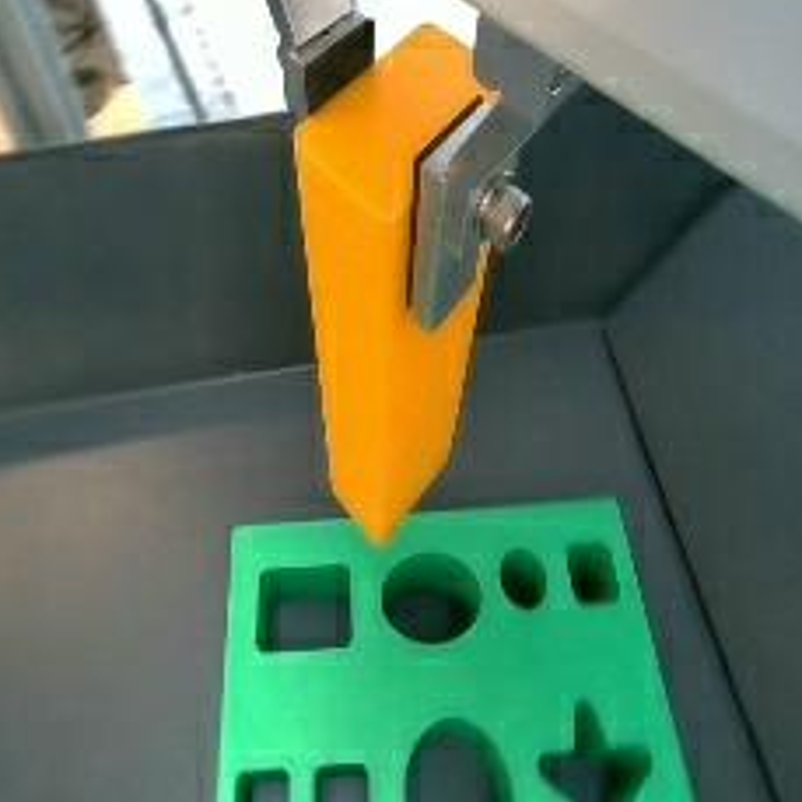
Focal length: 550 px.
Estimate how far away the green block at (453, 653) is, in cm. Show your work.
True span ≈ 22.6 cm
Edge pixels: (229, 653), (653, 653)
Span in the image = 653 - 229 = 424 px
Depth = focal length · true span / span in the image = 550 · 22.6 / 424 = 29.3 cm
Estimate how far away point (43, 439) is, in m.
0.409
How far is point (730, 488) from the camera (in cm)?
33.7
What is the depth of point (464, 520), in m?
0.321
